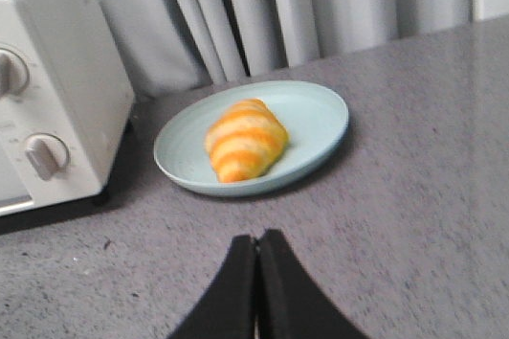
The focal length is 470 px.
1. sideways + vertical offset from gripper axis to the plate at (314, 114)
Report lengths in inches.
2.5in right, 3.1in down.
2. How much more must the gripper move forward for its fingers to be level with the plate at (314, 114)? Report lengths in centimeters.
~38.3cm.
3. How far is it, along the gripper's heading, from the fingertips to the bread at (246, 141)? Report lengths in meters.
~0.303m.
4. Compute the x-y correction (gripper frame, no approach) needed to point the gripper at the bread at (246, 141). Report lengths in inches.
0.3in left, 3.2in down.
